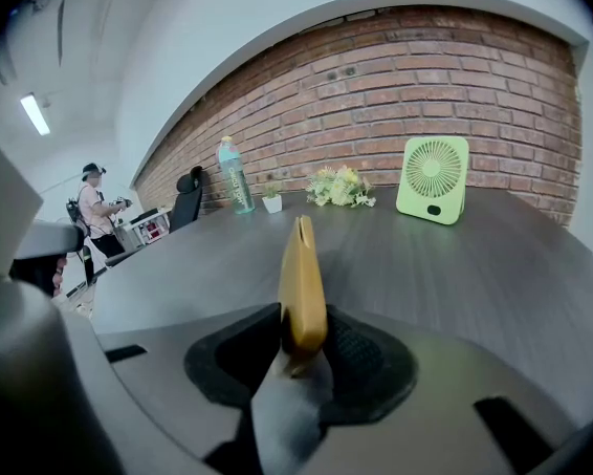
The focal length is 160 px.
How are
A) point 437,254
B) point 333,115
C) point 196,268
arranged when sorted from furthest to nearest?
point 333,115, point 196,268, point 437,254

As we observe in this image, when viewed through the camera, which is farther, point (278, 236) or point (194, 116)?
point (194, 116)

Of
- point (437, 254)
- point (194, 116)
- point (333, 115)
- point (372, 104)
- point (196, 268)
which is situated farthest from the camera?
point (194, 116)

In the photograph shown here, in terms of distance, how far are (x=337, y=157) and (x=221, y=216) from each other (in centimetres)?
52.9

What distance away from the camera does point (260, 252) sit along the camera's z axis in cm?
28.8

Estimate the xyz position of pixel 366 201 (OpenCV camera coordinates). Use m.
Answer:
(0.181, -0.092, 0.382)

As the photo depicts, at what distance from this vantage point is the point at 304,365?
0.096 m

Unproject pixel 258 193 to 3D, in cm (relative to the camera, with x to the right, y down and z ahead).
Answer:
(-22.2, -25.3, 88.2)

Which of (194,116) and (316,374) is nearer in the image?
(316,374)

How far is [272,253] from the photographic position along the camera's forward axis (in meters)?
0.276

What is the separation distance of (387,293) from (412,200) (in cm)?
23.8

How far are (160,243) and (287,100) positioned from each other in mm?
761

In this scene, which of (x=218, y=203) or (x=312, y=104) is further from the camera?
(x=218, y=203)

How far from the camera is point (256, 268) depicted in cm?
24.4

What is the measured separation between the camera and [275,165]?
73.9cm

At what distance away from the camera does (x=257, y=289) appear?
0.200 metres

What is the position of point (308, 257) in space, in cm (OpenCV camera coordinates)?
(0.9, 1.5, 12.1)

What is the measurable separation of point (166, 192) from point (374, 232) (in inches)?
90.37

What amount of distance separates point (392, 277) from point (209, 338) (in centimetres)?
18.5

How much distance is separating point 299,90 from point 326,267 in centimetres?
71.3

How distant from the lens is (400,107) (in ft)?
1.244

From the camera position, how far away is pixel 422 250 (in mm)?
189

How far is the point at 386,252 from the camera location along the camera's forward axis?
0.210m
